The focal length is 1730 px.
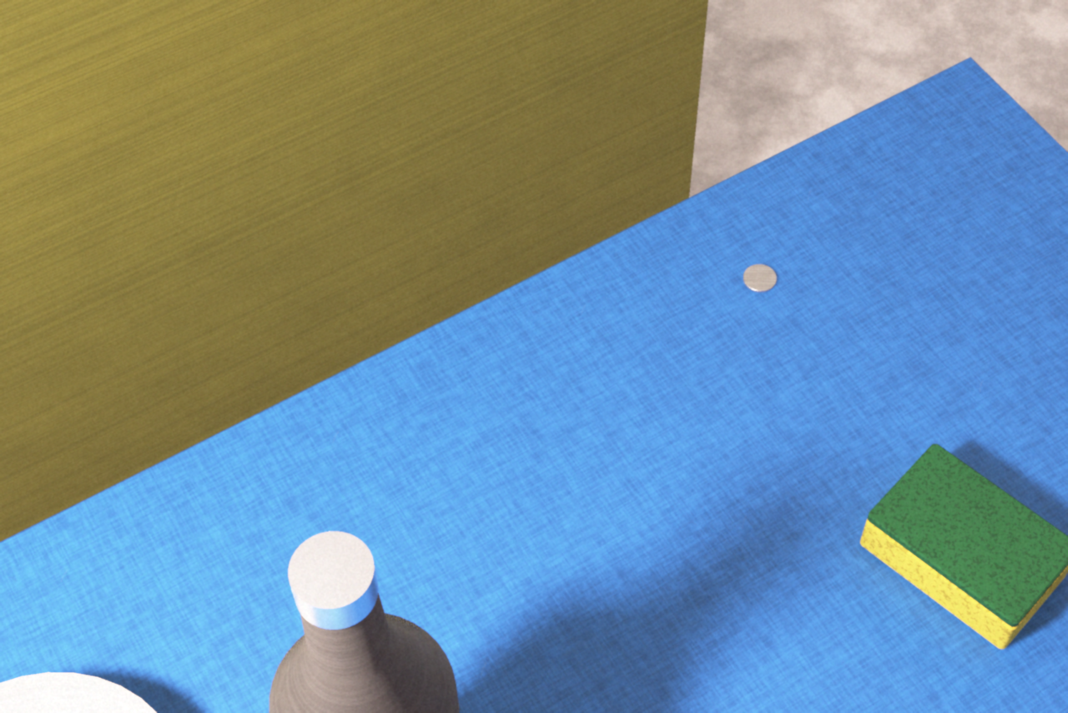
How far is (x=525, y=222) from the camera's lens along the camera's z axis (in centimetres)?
155.0

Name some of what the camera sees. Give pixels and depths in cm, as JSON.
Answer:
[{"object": "coin", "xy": [759, 278], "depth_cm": 103.9}]

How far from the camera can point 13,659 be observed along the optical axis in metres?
0.912

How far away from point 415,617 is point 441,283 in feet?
2.166

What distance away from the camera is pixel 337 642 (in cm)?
62.0

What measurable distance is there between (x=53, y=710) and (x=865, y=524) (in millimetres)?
429

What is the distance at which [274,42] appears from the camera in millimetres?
1213

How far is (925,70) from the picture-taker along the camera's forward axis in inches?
80.78

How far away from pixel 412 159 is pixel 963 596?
656mm

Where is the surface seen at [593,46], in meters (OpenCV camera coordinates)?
(0.049, -0.253, 1.414)

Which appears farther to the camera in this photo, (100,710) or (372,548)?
(372,548)

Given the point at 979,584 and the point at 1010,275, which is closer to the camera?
the point at 979,584

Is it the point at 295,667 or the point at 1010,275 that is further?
the point at 1010,275

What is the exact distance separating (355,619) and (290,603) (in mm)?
329

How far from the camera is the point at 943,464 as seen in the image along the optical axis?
36.59 inches

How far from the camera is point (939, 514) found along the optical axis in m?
0.913

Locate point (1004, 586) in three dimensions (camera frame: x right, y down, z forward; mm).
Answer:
(242, 118, 889)

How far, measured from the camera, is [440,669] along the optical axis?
2.271 ft
